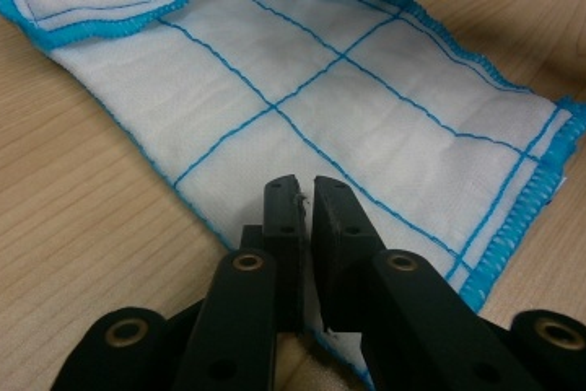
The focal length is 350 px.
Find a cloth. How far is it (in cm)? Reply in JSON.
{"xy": [256, 90], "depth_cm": 14.1}
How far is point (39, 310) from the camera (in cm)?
9.6
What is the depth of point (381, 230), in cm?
11.6
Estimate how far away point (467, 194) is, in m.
0.126
